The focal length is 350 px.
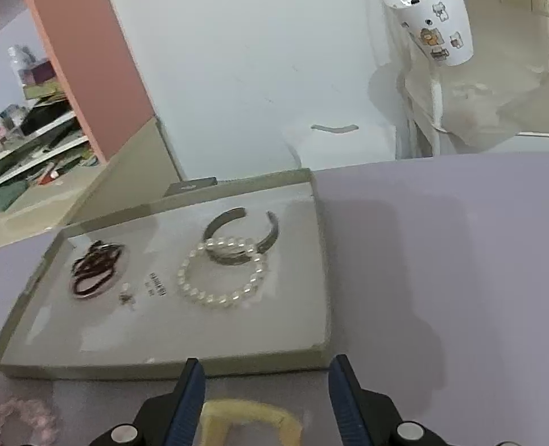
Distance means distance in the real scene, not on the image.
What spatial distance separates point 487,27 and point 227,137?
66.1cm

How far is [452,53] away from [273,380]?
409 mm

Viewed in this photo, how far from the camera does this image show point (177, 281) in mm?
276

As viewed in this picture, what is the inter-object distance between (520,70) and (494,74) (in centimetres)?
5.6

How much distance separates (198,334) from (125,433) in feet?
0.537

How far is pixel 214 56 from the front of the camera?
0.715m

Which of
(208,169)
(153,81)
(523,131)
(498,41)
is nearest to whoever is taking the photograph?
(523,131)

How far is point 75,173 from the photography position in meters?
0.638

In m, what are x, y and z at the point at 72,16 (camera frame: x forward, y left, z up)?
(0.510, 0.378, 0.419)

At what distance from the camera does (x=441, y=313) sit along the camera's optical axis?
7.76 inches

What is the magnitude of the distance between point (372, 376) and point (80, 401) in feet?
0.661

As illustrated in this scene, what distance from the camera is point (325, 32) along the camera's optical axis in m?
0.659

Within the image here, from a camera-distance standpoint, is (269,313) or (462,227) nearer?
(269,313)

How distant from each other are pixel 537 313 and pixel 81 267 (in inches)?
15.96

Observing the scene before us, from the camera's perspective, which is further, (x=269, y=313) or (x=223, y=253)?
(x=223, y=253)

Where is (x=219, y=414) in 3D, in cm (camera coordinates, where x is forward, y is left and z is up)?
(14.6, 2.6, -9.0)

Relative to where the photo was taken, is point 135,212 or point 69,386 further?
point 135,212

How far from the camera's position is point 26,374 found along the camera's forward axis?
8.48 inches

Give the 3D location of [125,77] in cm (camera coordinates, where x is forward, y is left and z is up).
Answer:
(68.8, 32.5, 33.6)

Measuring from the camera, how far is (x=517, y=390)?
0.143m

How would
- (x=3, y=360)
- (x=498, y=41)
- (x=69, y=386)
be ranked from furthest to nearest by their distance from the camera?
(x=498, y=41) → (x=3, y=360) → (x=69, y=386)

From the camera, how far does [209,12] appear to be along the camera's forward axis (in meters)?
0.651

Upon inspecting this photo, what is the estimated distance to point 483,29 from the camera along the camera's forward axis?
0.555m
